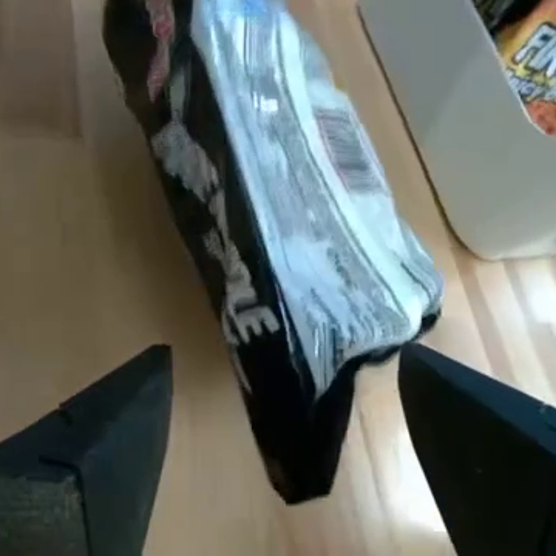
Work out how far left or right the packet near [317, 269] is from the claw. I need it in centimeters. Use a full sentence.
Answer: The arm's lateral step to align the jaws with the packet near [317, 269] is 0.5 cm right.
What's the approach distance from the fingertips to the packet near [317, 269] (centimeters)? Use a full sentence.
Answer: For the fingertips to be even with the packet near [317, 269], the arm must advance 1.1 cm.
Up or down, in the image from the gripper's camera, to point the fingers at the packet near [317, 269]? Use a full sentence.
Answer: In the wrist camera image, pointing straight at the packet near [317, 269] requires the gripper to move up.
